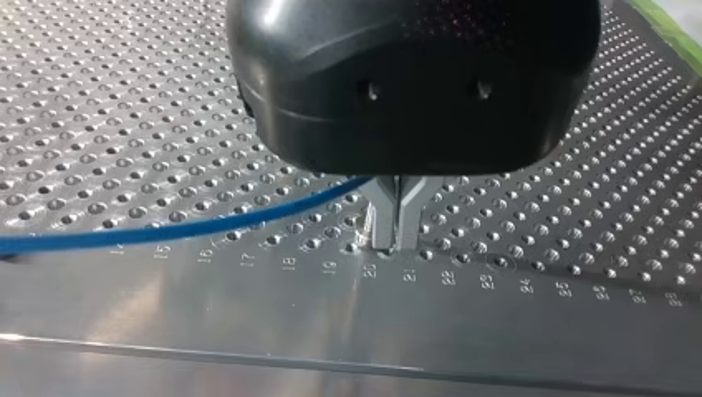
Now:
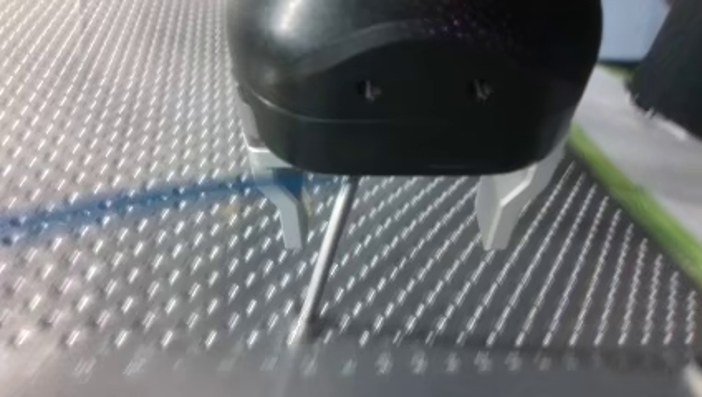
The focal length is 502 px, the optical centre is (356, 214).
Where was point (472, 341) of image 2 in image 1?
[555, 267]
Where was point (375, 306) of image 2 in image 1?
[445, 228]
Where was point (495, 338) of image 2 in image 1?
[582, 267]
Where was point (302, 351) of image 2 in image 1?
[363, 261]
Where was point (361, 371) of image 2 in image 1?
[422, 284]
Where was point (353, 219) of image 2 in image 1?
hidden
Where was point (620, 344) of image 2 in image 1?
out of view
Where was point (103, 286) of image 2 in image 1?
[188, 192]
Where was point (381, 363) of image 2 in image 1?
[444, 279]
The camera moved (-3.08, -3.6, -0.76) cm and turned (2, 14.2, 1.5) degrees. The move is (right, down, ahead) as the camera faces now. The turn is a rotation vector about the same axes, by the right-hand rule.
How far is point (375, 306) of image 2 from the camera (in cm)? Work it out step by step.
Same point in image 1: (445, 228)
Lens distortion: small
With the camera's turn undone = (445, 228) rotated by (-2, -14.2, -1.5) degrees = (320, 245)
Disparity in y = 245 − 306 = -61 px
Pixels from centre = 245 − 214 = 31 px
Depth = (focal length × move down − pixels from centre × move ahead) ÷ disparity = (502 × (-3.6) − 31 × (-0.76)) ÷ (-61) = (-1807.2 − (-23.56)) ÷ (-61) = -1783.64 ÷ (-61) = 29.2 cm
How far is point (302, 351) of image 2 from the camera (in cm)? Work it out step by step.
Same point in image 1: (363, 261)
Lens distortion: small
With the camera's turn undone = (363, 261) rotated by (-2, -14.2, -1.5) degrees = (238, 282)
Disparity in y = 282 − 351 = -69 px
Pixels from centre = 282 − 214 = 68 px
Depth = (focal length × move down − pixels from centre × move ahead) ÷ disparity = (502 × (-3.6) − 68 × (-0.76)) ÷ (-69) = (-1807.2 − (-51.68)) ÷ (-69) = -1755.52 ÷ (-69) = 25.4 cm
